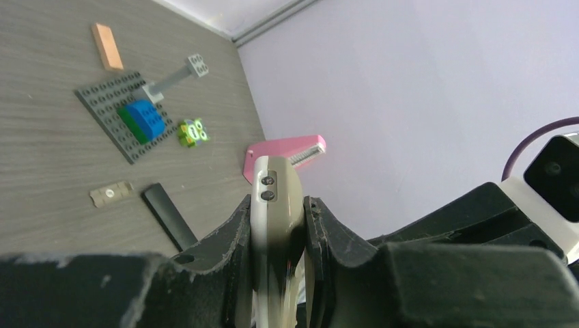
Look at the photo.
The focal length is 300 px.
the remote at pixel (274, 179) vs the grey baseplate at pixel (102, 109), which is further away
the grey baseplate

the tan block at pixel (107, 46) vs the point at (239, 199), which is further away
the point at (239, 199)

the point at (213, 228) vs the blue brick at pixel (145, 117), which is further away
the point at (213, 228)

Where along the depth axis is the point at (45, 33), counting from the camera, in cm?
about 40.9 centimeters

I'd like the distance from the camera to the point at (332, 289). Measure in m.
about 0.061 meters

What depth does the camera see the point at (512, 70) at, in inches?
about 26.5 inches

